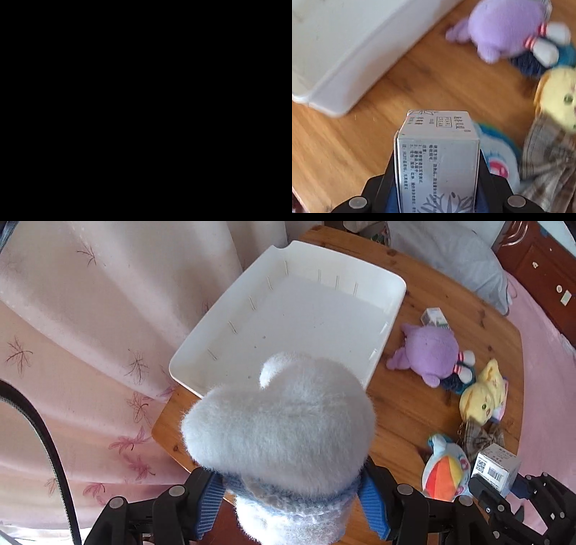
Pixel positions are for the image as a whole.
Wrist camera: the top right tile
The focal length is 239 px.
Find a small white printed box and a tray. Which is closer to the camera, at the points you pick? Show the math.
Small white printed box: pixel (438, 162), depth ~ 8.9 cm
Tray: pixel (356, 3), depth ~ 35.9 cm
Depths: 8.9 < 35.9
Answer: small white printed box
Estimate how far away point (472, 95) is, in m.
0.30
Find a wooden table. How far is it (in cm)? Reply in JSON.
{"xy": [341, 154], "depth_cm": 30.1}
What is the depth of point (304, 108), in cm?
30.6
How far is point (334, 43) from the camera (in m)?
0.34
